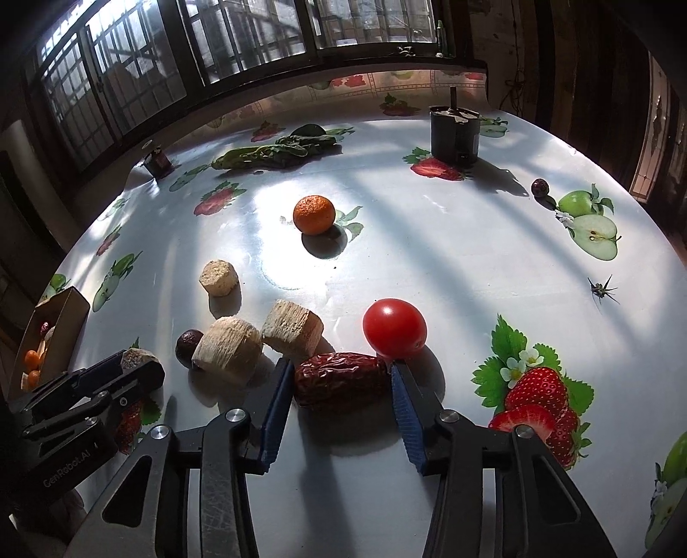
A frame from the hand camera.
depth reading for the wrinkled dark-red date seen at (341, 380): 110 millimetres.
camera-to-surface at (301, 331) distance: 121 millimetres.
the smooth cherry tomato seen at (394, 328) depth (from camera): 114 millimetres.
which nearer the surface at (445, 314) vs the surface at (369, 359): The surface at (369, 359).
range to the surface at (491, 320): 132 millimetres.
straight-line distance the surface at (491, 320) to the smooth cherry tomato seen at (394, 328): 65 millimetres.
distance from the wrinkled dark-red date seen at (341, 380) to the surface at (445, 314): 71 millimetres.
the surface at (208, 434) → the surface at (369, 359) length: 76 millimetres.
